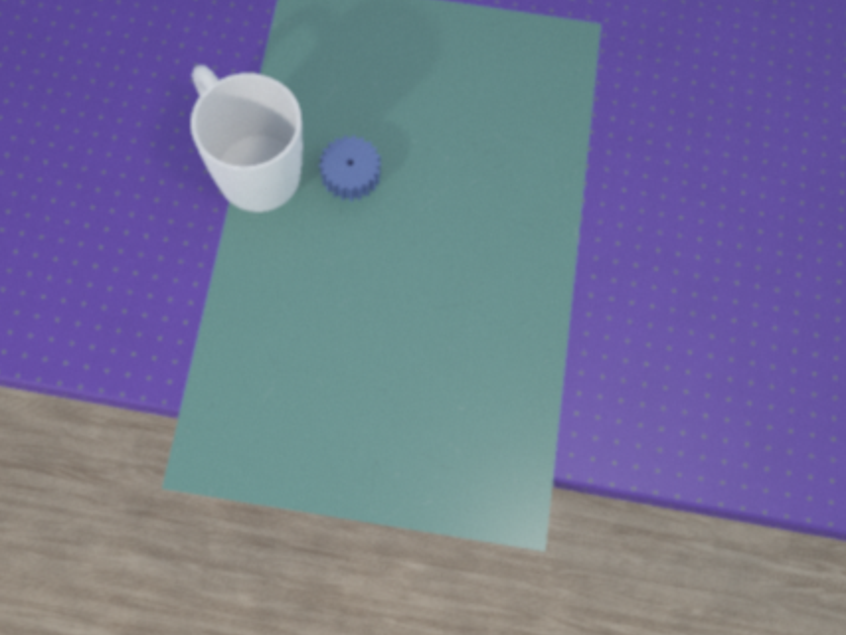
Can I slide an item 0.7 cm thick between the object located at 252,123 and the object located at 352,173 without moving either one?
Yes.
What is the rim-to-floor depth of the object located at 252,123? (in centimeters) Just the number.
6.9
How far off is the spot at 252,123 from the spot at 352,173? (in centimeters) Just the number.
8.4
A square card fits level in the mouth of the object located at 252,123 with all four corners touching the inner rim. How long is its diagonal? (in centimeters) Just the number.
6.9
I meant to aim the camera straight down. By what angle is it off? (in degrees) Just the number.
19
